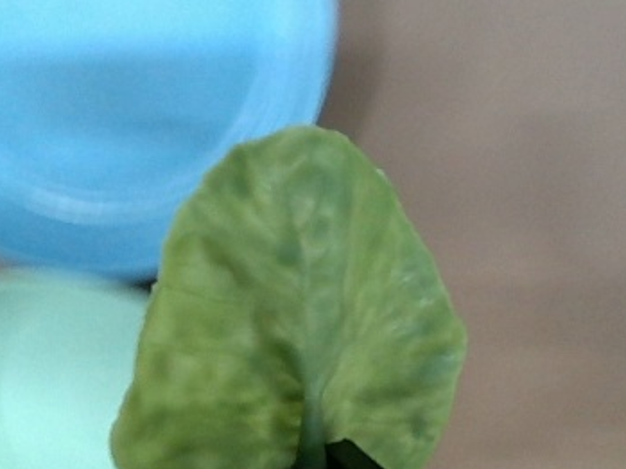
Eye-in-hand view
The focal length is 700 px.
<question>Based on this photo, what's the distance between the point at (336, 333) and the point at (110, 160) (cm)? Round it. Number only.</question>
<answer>17</answer>
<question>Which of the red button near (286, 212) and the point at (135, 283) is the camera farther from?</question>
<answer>not visible</answer>
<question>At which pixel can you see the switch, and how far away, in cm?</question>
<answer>switch not found</answer>
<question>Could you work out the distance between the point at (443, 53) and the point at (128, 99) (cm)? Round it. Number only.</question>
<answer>12</answer>
